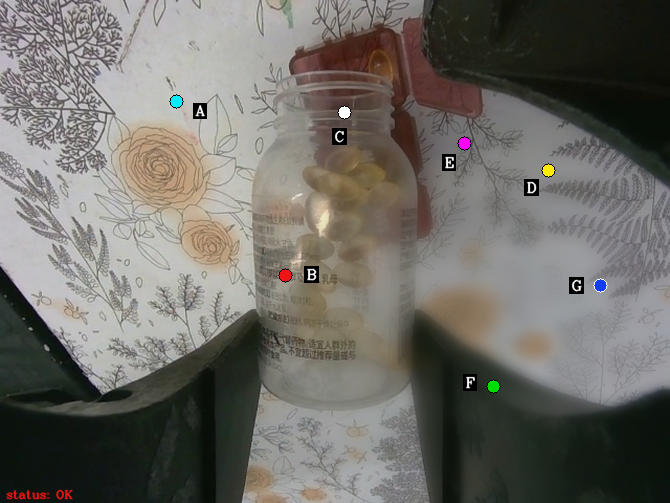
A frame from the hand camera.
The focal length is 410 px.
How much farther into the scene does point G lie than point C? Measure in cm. 11.3 cm.
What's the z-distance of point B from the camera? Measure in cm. 11.2 cm.
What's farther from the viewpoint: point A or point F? Point A.
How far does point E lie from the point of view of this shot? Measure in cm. 18.0 cm.
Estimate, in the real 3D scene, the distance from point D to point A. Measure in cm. 16.6 cm.
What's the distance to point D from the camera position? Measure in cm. 18.6 cm.
